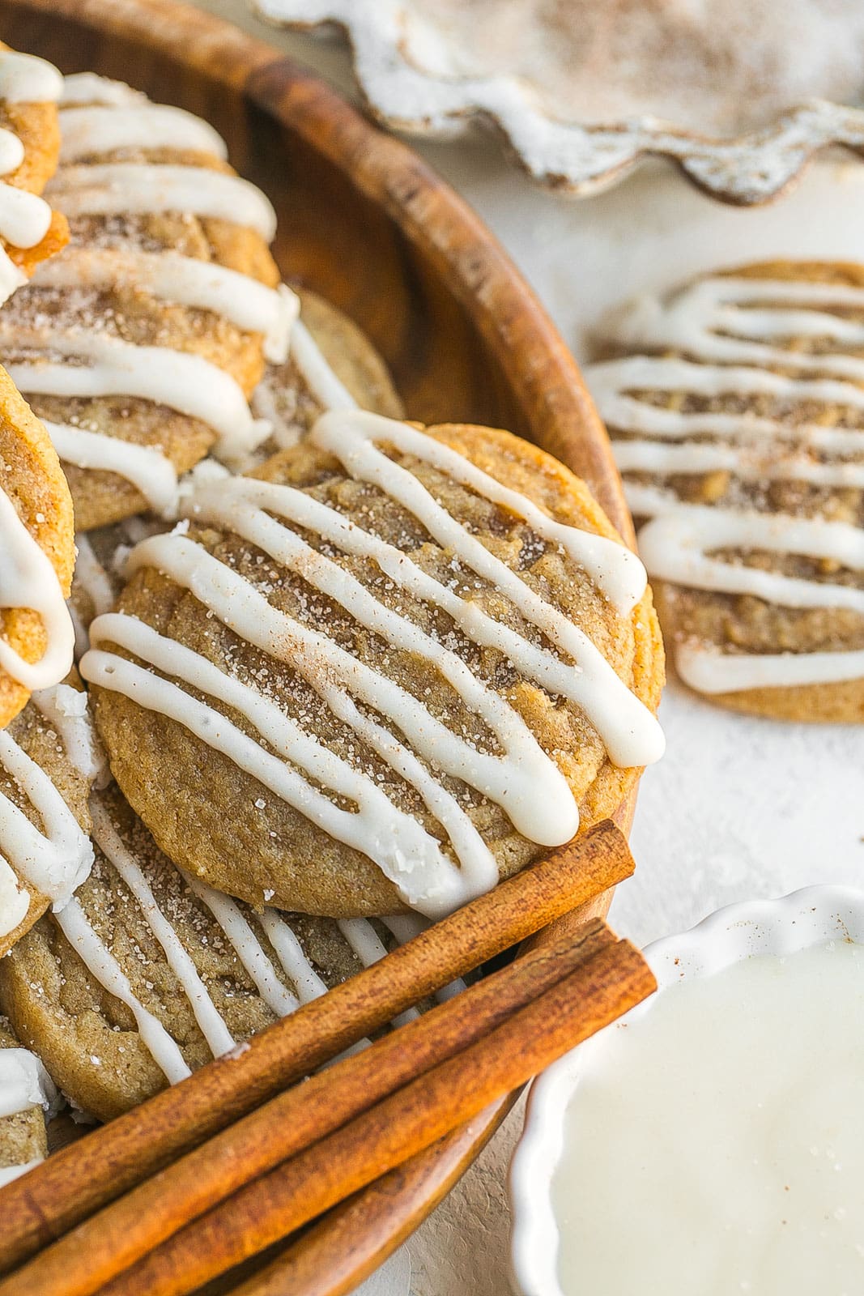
Width across the cookie @ (381, 671), please. In millimeters, please.

Something like 73mm.

From where this photo was taken, how far away is the cookie @ (381, 671)? In millimeters, please.

About 236mm.

